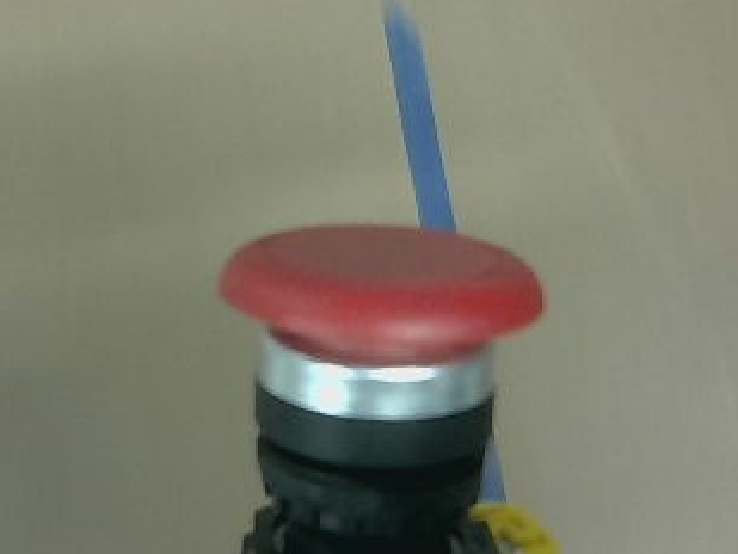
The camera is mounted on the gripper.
what depth is point 56,256 at
32.0 cm
Report the point-to-point distance between point 273,392 and point 142,466.
18.5 cm
Depth estimate for point 175,435, please.
31.2 cm
Identify the one closer to the camera: point 137,170 or point 273,392.
point 273,392
How far does point 366,287 lie from the point of view of this shot?
13.0 cm
If I'm looking through this camera, how far away is point 142,466?
31.0 cm
What depth does the camera see point 223,118 at?
32.8 cm
Give the 3D distance separating point 223,118 and point 137,170.
3.0 cm
